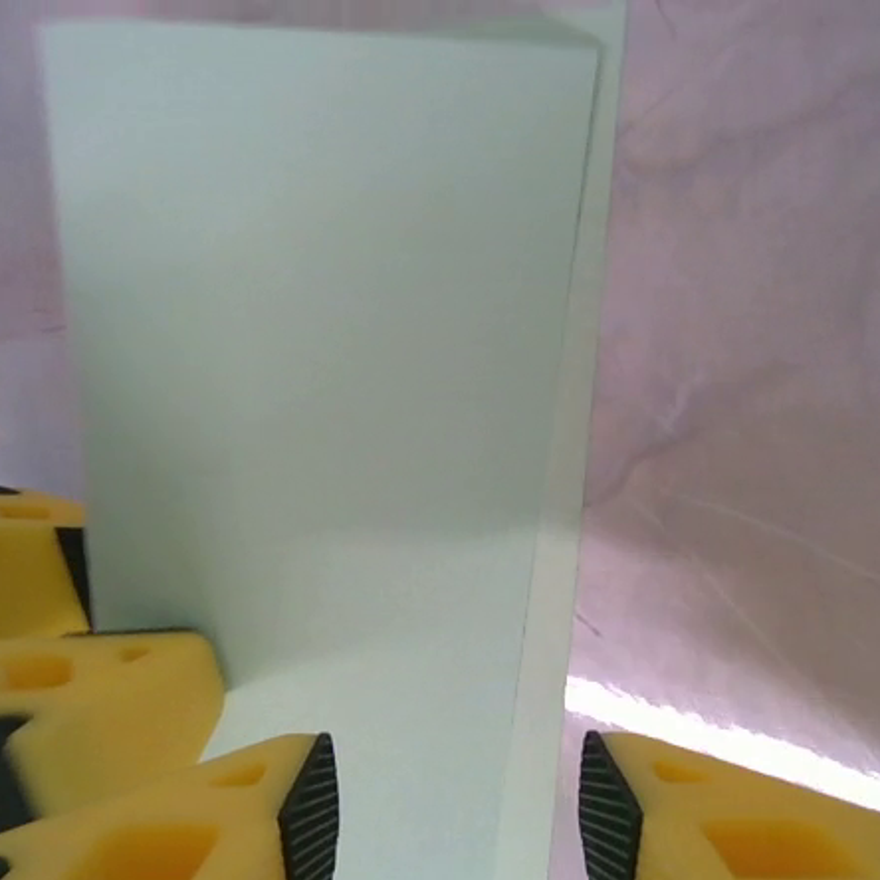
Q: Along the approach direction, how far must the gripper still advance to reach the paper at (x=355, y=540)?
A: 44 mm.
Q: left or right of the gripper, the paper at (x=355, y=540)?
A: Left.
